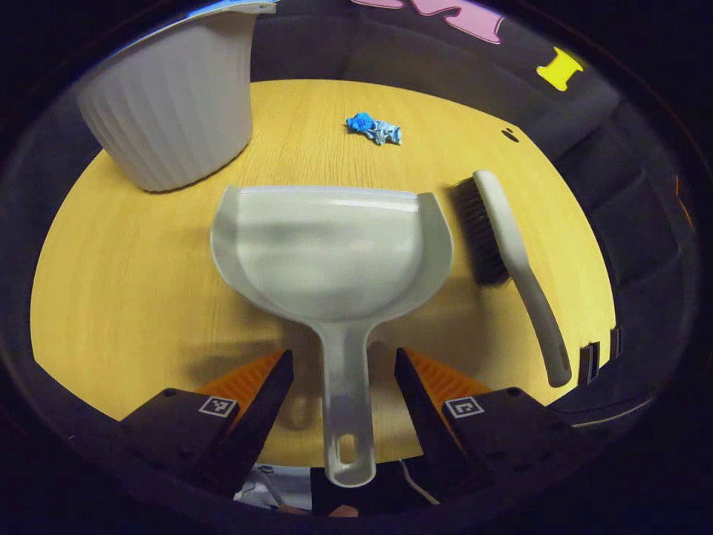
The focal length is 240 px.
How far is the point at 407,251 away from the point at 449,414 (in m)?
0.145

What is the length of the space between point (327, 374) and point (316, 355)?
4.7 cm

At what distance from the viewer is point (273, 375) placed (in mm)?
102

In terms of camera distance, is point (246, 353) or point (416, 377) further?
point (246, 353)

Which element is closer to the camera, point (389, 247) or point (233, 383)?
point (233, 383)

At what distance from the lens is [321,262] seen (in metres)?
0.179

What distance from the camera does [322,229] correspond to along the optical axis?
18.7cm

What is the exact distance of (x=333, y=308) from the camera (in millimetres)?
165

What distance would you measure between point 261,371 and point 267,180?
0.196 metres

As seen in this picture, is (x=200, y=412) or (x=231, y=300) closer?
(x=200, y=412)

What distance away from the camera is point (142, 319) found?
0.457ft

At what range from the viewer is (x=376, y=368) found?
6.31 inches

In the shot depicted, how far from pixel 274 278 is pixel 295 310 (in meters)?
0.032

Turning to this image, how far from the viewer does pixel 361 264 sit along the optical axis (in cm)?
18.3

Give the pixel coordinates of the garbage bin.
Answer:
[171, 104]

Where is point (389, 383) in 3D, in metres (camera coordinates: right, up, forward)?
(0.026, -0.097, 0.156)

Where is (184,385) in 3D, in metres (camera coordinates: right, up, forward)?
(-0.134, -0.105, 0.128)

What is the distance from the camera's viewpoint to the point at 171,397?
59 millimetres
